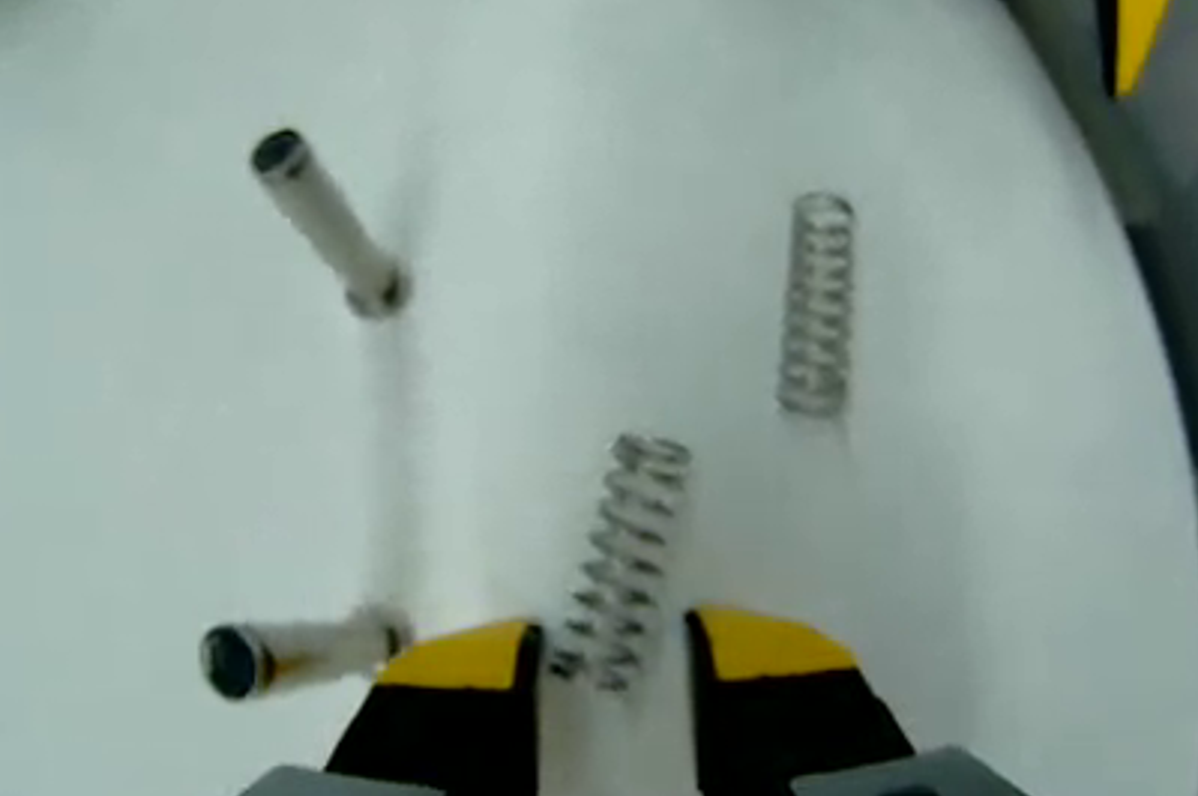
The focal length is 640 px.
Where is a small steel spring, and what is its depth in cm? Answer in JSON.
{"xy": [624, 567], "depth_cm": 12.4}
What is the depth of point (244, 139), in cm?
17.9
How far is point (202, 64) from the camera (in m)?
0.199
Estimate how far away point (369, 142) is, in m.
0.174
